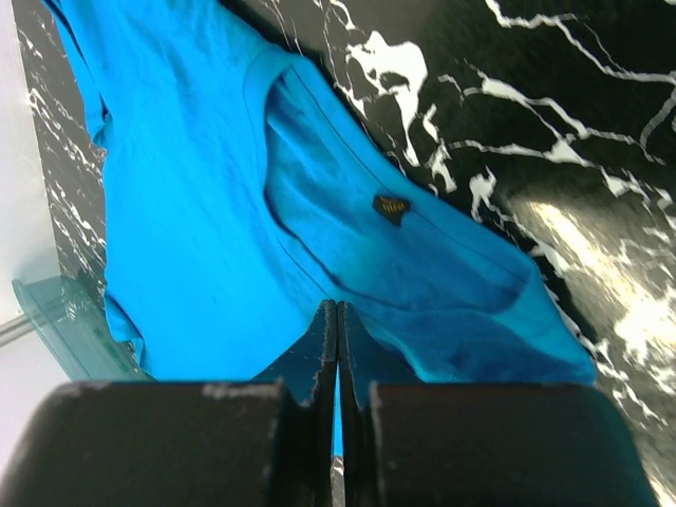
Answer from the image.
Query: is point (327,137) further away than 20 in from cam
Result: nope
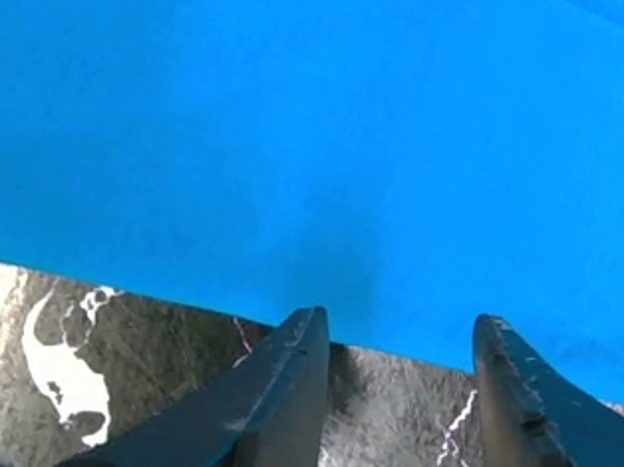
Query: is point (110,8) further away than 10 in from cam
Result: nope
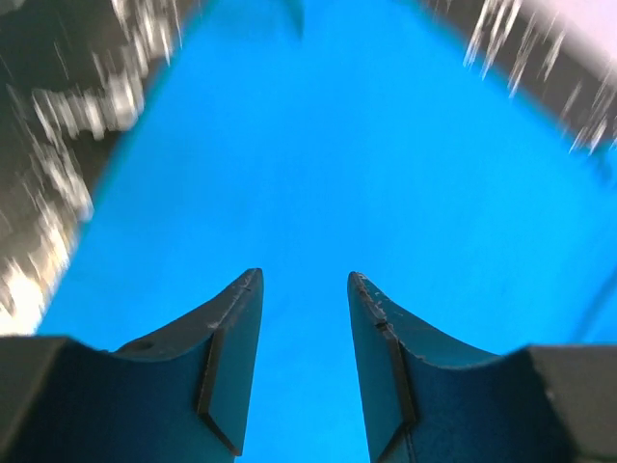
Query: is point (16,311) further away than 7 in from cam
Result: yep
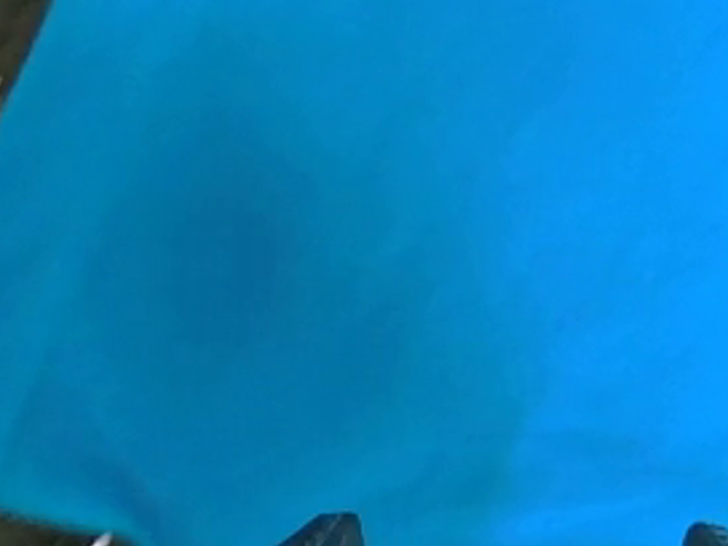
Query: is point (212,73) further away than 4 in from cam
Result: yep
